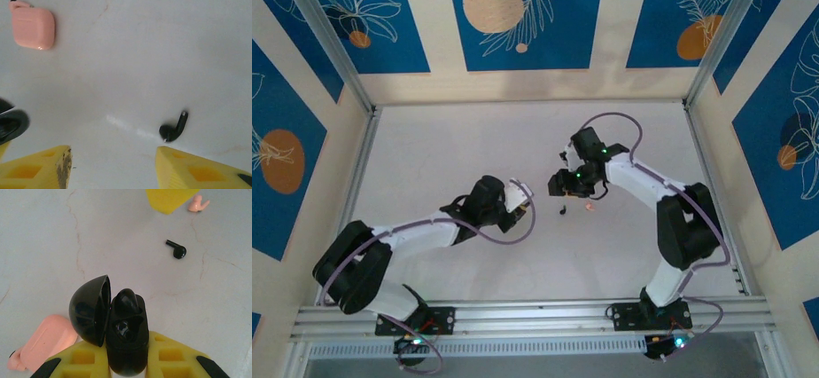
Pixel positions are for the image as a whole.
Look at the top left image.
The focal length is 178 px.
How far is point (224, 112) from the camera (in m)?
0.139
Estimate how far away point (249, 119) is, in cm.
13.2
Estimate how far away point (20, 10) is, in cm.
19.7
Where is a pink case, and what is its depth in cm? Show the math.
Location: (33, 26)
Opposite edges: (32, 6), (32, 48)
Size in pixels = 48 - 6 = 42 px
Actual size ≈ 4.5 cm
Depth = focal length × actual size / size in pixels = 178 × 4.5 / 42 = 19.1 cm
